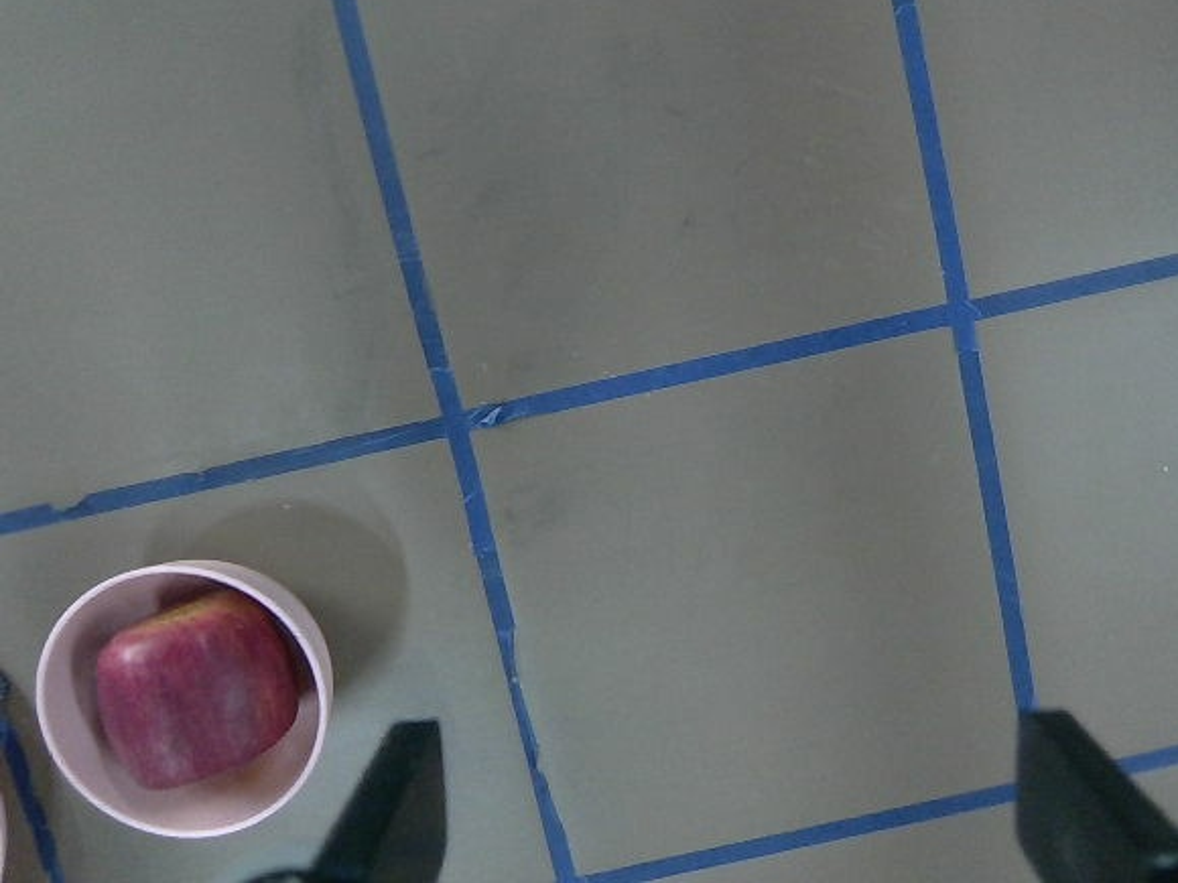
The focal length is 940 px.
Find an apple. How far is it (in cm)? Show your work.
Location: (195, 691)
Endpoints: (165, 609), (227, 771)
Apparent size = √((227 - 165)² + (771 - 609)²) = 173 px
Physical size ≈ 7.0 cm
Depth = focal length · physical size / apparent size = 940 · 7.0 / 173 = 38.0 cm
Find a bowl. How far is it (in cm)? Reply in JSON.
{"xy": [224, 802], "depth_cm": 40.4}
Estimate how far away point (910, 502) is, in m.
0.436
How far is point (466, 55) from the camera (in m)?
0.404
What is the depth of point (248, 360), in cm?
42.1
